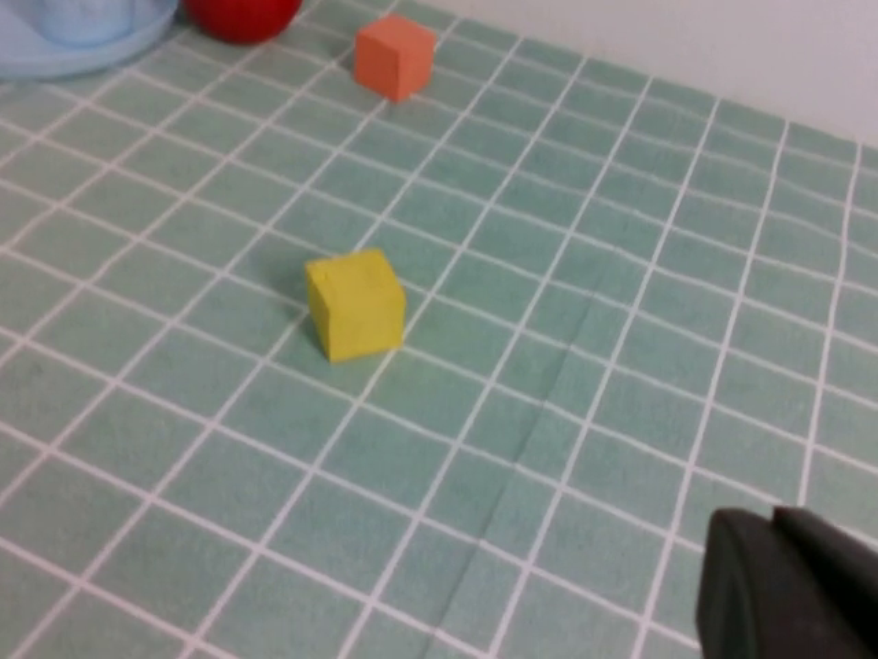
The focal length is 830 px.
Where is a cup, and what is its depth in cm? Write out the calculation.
Location: (80, 24)
Endpoints: (39, 23), (133, 23)
Size in the image = 133 - 39 = 94 px
Real size ≈ 5.8 cm
Distance = focal length · real size / size in the image = 830 · 5.8 / 94 = 51.2 cm
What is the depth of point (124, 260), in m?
0.428
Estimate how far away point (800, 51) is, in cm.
56.4
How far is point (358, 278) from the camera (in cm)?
38.4
